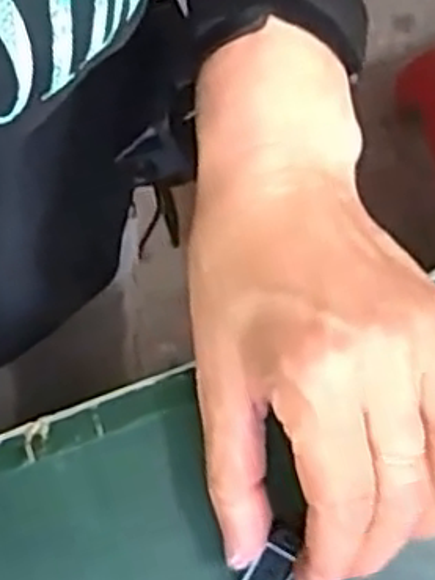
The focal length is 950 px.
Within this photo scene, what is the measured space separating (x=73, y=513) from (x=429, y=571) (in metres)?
0.122

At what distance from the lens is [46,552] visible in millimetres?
314

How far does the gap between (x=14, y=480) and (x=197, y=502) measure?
64mm

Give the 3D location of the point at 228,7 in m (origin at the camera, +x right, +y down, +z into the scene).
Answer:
(0.003, -0.092, 0.328)

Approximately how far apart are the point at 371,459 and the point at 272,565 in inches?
2.27

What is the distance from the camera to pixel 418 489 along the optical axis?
287mm

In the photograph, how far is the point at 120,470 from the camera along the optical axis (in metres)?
0.324

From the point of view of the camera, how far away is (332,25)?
12.87 inches

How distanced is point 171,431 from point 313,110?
11.7 centimetres

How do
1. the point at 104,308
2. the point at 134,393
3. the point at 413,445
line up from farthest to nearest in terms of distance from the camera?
the point at 104,308 → the point at 134,393 → the point at 413,445

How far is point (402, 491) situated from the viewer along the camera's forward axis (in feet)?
0.930

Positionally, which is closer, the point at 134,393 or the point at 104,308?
the point at 134,393

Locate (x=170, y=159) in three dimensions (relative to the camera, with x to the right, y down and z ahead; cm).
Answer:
(-1.8, -4.7, 35.5)

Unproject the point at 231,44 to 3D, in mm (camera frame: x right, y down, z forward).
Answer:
(4, -80, 325)

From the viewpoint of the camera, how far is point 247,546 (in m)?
0.302

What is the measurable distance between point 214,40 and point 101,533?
0.171 meters

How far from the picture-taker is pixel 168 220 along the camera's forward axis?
52.1cm

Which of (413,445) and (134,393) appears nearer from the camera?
(413,445)

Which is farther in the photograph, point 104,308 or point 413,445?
point 104,308

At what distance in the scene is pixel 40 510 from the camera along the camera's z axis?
318mm

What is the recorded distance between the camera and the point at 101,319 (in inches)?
19.15

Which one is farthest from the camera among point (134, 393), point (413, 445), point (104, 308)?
point (104, 308)

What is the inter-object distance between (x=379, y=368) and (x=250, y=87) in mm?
105
